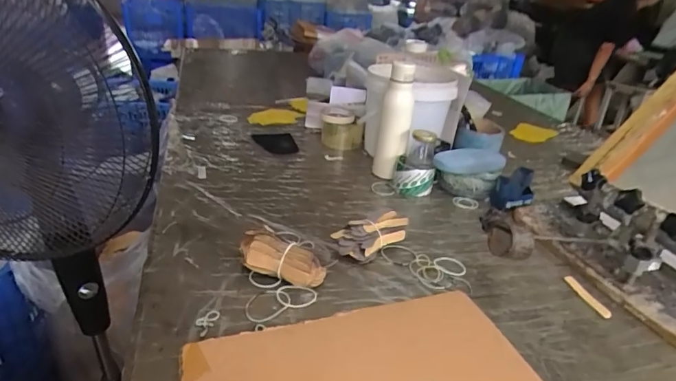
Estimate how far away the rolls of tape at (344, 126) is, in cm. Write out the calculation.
Edge pixels: (341, 108), (341, 150)
Actual size ~ 10.8 cm
Size in the image = 150 - 108 = 42 px
Focal length ~ 430 px
Distance = focal length * actual size / size in the image = 430 * 10.8 / 42 = 110.6 cm
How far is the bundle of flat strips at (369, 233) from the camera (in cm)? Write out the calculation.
Edge pixels: (341, 255), (405, 216)
Actual size ~ 11.6 cm
Size in the image = sqrt((405 - 341)**2 + (255 - 216)**2) = 75 px
Distance = focal length * actual size / size in the image = 430 * 11.6 / 75 = 66.5 cm
